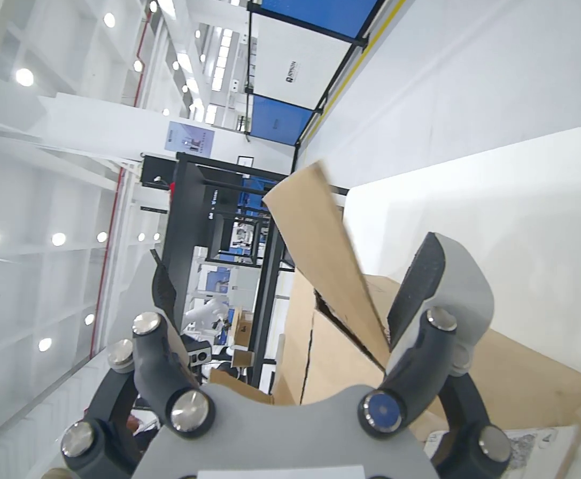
A string stretched from the point at column 400, row 351 to the point at column 387, row 32 would measure 2697 millimeters.
Of the point at column 514, row 410 and the point at column 380, row 155, the one sitting further away is the point at column 380, row 155.
The point at column 525, row 275 has a depth from the camera of 209 millimeters.
The estimated depth of the point at column 466, row 200 from the camera is 281 millimeters.
Seen from the camera, the point at column 387, row 32 lies further off than the point at column 429, row 16 by about 551 millimeters.
